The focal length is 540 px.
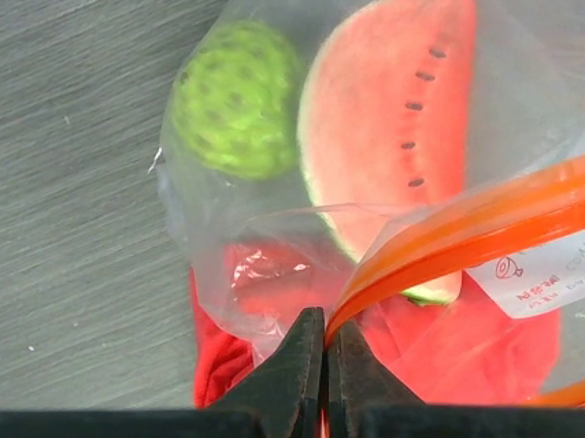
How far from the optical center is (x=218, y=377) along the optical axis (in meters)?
0.32

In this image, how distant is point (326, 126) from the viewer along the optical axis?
245mm

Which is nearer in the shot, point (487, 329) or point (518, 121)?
point (487, 329)

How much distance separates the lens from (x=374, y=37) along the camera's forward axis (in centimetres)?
24.7

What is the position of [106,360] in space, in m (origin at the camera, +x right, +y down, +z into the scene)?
(-0.126, 0.096, 0.367)

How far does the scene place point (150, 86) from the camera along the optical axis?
1.074 feet

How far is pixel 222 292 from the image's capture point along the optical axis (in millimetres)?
322

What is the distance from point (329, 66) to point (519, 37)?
13.7 cm

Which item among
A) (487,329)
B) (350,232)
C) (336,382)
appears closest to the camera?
(336,382)

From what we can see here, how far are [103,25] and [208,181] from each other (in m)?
0.11

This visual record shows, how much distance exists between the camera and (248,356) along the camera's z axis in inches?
12.35

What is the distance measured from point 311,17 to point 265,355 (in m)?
0.20

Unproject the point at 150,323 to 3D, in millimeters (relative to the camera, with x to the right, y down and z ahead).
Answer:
(-94, 70, 360)

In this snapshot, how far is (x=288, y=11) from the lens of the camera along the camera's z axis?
12.40 inches

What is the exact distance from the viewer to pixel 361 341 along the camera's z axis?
116 millimetres

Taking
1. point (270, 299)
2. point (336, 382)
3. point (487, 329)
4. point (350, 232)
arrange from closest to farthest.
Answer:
point (336, 382) → point (350, 232) → point (487, 329) → point (270, 299)

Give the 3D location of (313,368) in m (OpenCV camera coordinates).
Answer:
(0.004, 0.028, 0.099)

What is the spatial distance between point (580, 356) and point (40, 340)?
0.37m

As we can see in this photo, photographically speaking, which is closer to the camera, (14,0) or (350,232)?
(350,232)

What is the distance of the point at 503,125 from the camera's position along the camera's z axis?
31.7 cm

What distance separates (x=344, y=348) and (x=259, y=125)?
0.17 m

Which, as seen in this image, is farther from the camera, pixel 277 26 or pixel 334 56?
pixel 277 26

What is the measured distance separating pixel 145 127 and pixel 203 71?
0.280ft
